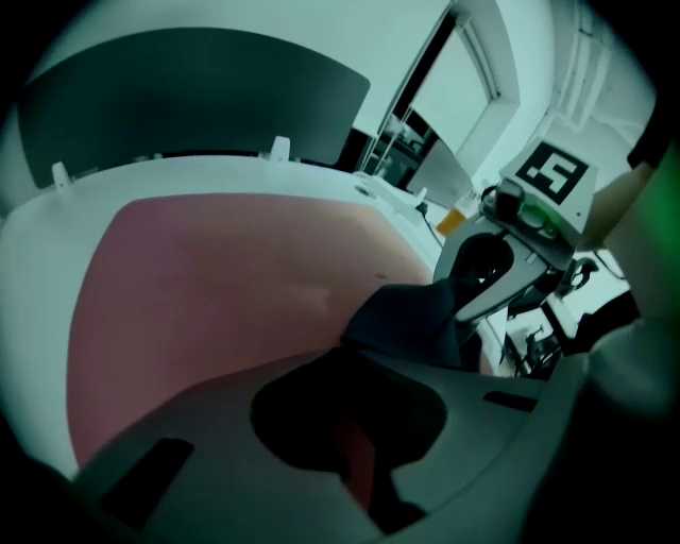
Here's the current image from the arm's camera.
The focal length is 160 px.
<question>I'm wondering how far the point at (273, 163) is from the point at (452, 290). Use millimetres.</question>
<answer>386 mm</answer>
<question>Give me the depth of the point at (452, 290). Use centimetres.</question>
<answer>11.5 cm</answer>
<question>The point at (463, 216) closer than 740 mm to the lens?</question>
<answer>yes</answer>
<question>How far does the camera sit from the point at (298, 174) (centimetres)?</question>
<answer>29.5 cm</answer>
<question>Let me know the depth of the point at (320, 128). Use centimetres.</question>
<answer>29.2 cm</answer>
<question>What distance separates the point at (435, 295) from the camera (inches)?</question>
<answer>4.5 in</answer>
